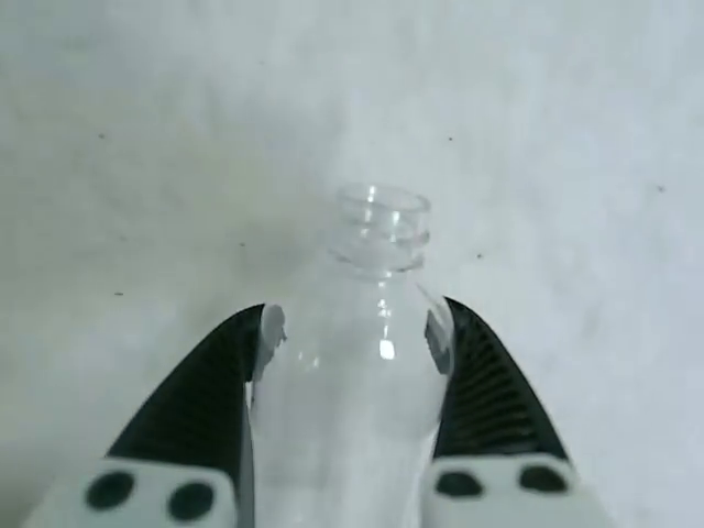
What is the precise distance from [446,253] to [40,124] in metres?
0.118

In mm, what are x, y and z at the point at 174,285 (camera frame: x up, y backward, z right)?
(-6, -146, -55)

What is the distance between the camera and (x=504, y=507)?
2.86 inches

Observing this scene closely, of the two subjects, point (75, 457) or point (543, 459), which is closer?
point (543, 459)

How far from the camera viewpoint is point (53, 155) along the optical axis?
13.5 cm

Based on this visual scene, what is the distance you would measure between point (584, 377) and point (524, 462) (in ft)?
0.301

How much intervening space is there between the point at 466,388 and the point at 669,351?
95 mm

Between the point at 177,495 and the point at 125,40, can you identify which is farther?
the point at 125,40

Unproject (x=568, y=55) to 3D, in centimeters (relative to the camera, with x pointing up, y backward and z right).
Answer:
(5.9, -14.0, 5.8)

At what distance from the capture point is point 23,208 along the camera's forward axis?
136 mm

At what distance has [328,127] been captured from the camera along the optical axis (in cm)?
14.0

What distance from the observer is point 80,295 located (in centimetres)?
14.2

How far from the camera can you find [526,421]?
93 millimetres

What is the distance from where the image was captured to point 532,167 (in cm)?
14.6

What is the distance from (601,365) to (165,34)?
0.529ft

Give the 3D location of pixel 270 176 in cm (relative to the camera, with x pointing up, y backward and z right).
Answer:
(2.5, -14.2, -2.6)

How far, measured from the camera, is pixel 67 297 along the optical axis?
0.142m

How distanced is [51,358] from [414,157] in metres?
0.122

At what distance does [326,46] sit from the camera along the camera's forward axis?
0.445 feet

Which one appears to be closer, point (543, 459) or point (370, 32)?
point (543, 459)

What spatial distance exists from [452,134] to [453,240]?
0.031 m
